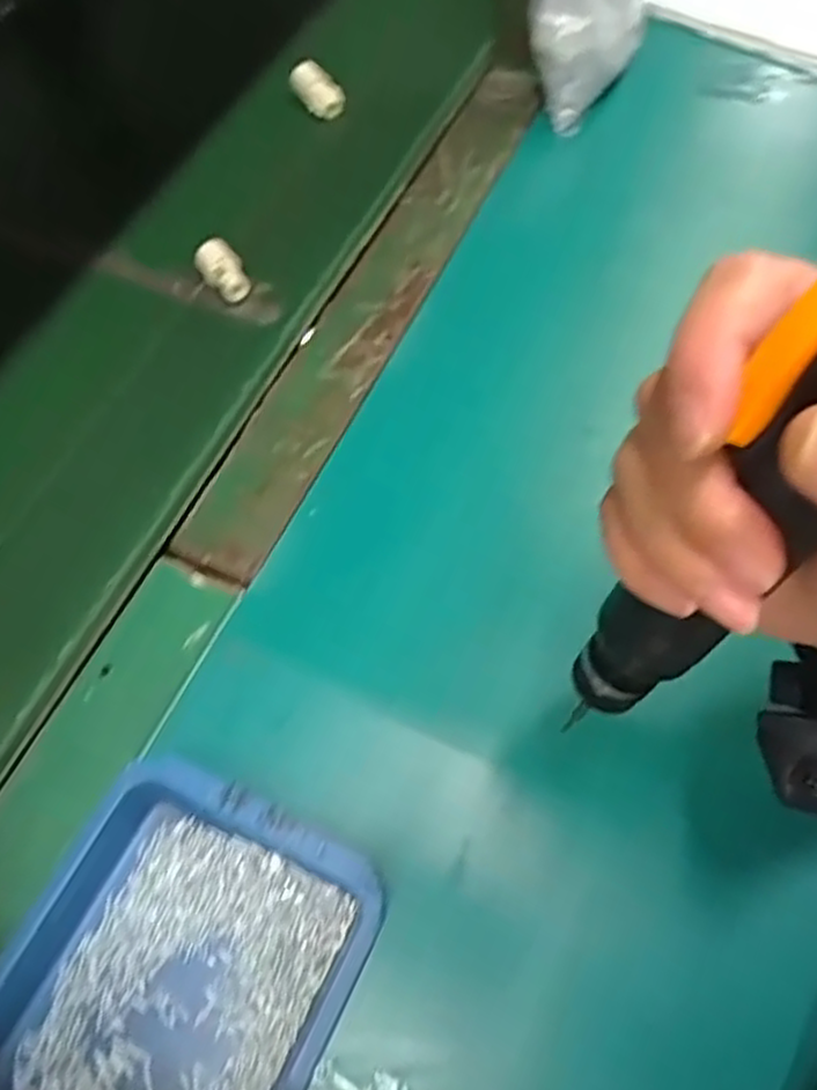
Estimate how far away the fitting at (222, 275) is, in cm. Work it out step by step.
Endpoints: (199, 246), (246, 299)
Real size ≈ 4.3 cm
Apparent size = √((246 - 199)² + (299 - 246)²) = 71 px
Focal length ≈ 810 px
Distance = focal length × real size / apparent size = 810 × 4.3 / 71 = 49.1 cm
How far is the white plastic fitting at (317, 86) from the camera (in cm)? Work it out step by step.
Endpoints: (294, 66), (340, 115)
Real size ≈ 4.9 cm
Apparent size = √((340 - 294)² + (115 - 66)²) = 67 px
Distance = focal length × real size / apparent size = 810 × 4.9 / 67 = 59.2 cm
